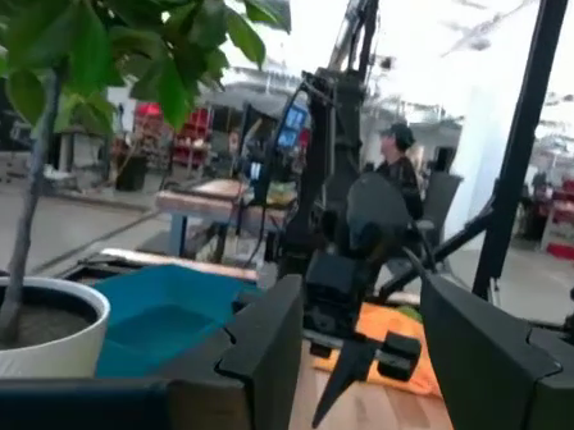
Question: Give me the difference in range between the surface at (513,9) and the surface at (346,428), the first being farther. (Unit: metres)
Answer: 3.34 m

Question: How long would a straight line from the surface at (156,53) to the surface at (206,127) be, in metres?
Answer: 4.16 m

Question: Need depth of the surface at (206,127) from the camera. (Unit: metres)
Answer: 4.28 m

